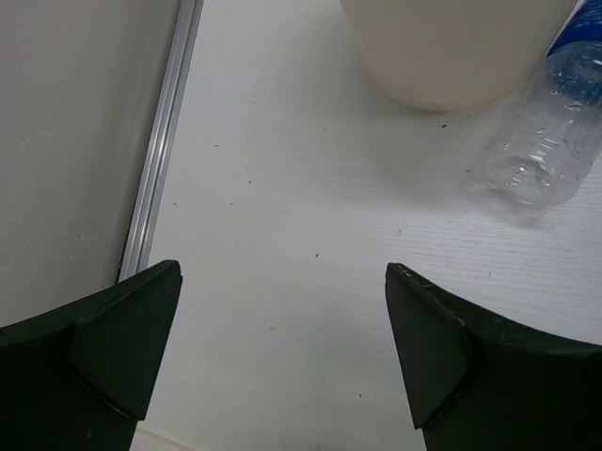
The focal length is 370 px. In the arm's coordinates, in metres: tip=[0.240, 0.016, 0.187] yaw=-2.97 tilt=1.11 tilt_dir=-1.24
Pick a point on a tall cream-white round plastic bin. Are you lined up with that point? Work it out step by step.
Tall cream-white round plastic bin: pixel (442, 55)
Spot straight below the gripper: (351, 288)
Error right in the image ≈ 0.078 m
Error up in the image ≈ 0.146 m
Image right, in the arm's axes = (cos(yaw), sin(yaw)) = (cos(-2.97), sin(-2.97)) = (-0.985, -0.171)
Image up, in the arm's axes = (-sin(yaw), cos(yaw)) = (0.171, -0.985)
Move = error right × image right + error up × image up = 0.078 × (-0.985, -0.171) + 0.146 × (0.171, -0.985) = (-0.052, -0.157) m
Goal = tip + move = (0.240, 0.016) + (-0.052, -0.157) = (0.188, -0.141) m
Length of the move = √((-0.052)² + (-0.157)²) = 0.165 m
Lined up (within 0.02 m)? 0.165 ≥ 0.02, so no
